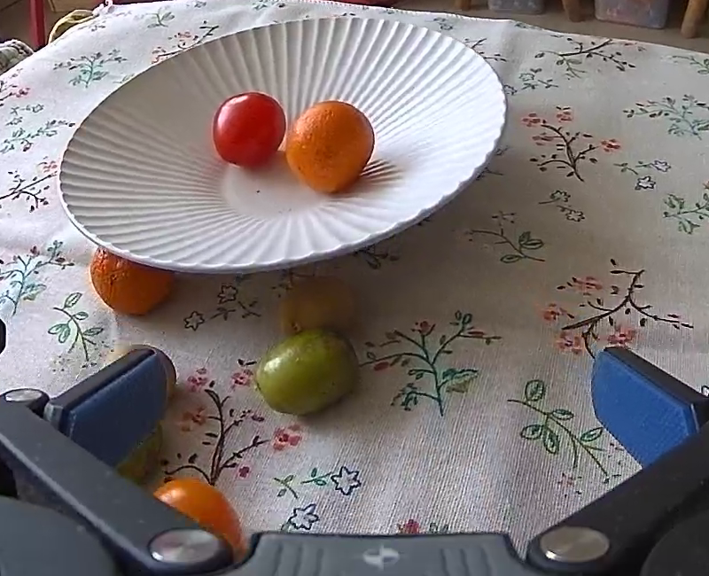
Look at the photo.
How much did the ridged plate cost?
I can't tell the plate's price from the photo.
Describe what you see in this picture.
A gripper with blue pads reaches over a flowery cloth where several round fruits lie near a ridged white plate that holds a red one and an orange one.
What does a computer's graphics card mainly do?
It processes and produces the images that are shown on the screen.
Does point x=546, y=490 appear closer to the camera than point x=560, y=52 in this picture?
Yes.
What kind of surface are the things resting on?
They are on a table covered with a pale cloth printed with flowers and leafy sprigs.
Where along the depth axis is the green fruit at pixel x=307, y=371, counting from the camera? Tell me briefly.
Looks like 0.214 metres.
